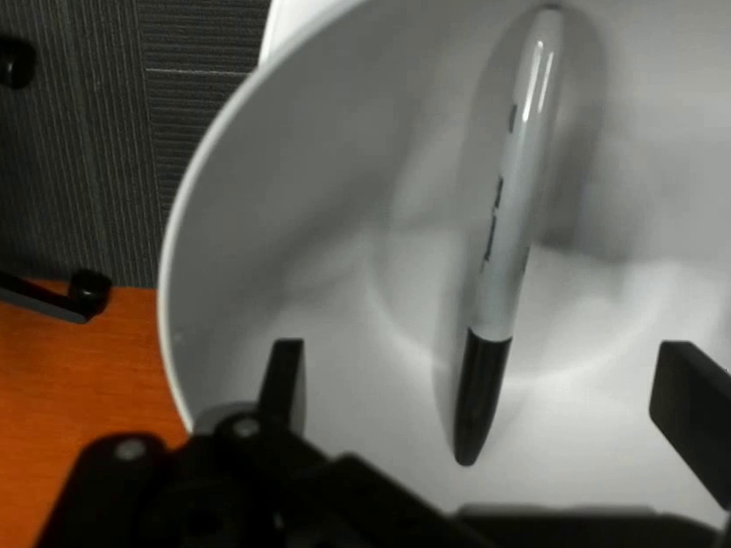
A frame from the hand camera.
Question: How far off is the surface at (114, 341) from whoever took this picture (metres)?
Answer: 1.15

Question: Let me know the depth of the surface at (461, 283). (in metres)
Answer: 0.20

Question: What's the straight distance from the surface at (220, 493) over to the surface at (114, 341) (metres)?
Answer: 1.12

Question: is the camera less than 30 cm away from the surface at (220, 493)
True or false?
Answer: true

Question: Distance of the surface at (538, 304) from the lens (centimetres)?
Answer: 21

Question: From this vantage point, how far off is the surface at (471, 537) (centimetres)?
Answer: 8

